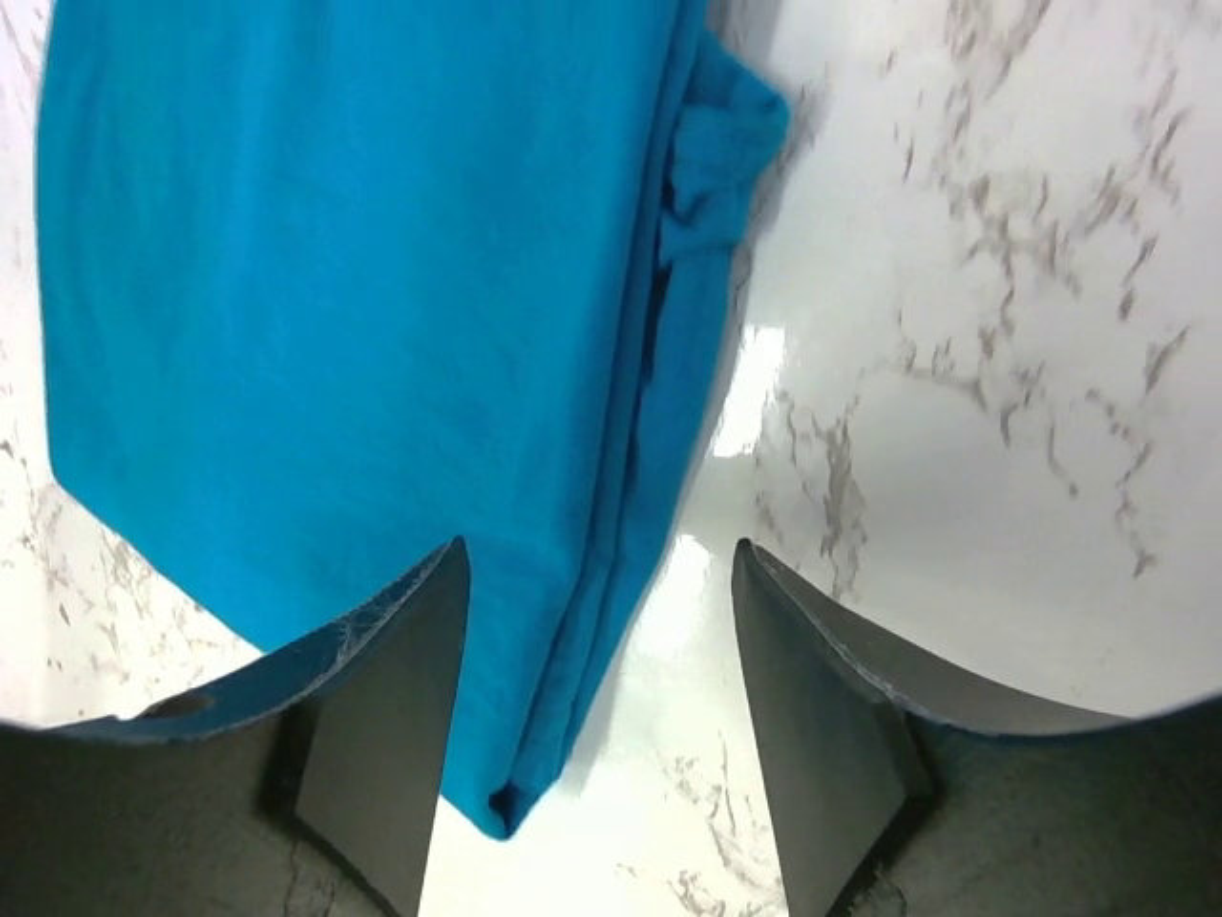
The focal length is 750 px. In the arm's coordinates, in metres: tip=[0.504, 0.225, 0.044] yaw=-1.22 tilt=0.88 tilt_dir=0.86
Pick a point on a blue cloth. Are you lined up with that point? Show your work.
Blue cloth: pixel (384, 262)
Where the gripper would land if lowered vertically: (644, 544)
Error right in the picture ≈ -0.059 m
Error up in the picture ≈ 0.063 m
Picture right, in the arm's axes = (cos(yaw), sin(yaw)) = (cos(-1.22), sin(-1.22)) = (0.344, -0.939)
Picture up, in the arm's axes = (-sin(yaw), cos(yaw)) = (0.939, 0.344)
Move = error right × picture right + error up × picture up = -0.059 × (0.344, -0.939) + 0.063 × (0.939, 0.344) = (0.039, 0.077) m
Goal = tip + move = (0.504, 0.225) + (0.039, 0.077) = (0.543, 0.302) m
Length of the move = √(0.039² + 0.077²) = 0.086 m
Lined up (within 0.02 m)? 0.086 ≥ 0.02, so no
